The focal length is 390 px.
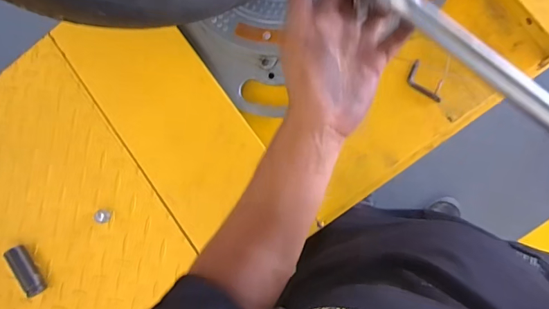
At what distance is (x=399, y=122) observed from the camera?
576 millimetres

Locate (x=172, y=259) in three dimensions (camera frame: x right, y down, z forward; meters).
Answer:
(-0.150, 0.155, 0.574)

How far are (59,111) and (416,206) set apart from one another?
1137 mm

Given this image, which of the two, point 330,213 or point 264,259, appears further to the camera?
point 330,213

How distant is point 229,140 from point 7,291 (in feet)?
1.393

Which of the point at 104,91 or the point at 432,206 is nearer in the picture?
the point at 104,91

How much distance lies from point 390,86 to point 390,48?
24.0cm

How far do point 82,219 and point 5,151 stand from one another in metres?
0.166

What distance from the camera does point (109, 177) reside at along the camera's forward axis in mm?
588

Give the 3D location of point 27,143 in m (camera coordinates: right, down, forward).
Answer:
(-0.384, -0.016, 0.609)

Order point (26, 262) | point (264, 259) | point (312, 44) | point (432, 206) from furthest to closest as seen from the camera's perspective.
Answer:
1. point (432, 206)
2. point (26, 262)
3. point (264, 259)
4. point (312, 44)

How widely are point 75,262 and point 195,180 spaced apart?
22.1 cm

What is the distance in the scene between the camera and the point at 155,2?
38.5 cm

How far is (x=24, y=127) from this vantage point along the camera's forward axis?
2.003 ft

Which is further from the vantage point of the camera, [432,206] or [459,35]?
[432,206]

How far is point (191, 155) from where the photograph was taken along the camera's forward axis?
59.1 cm

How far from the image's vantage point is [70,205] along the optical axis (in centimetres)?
59.7

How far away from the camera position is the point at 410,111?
57.6 centimetres

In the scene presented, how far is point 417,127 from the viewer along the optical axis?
1.887ft

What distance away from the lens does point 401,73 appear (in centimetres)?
57.5

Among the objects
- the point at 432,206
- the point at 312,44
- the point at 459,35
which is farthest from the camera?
the point at 432,206

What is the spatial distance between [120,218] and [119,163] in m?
0.083

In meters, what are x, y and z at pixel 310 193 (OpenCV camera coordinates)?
(0.033, 0.036, 0.355)
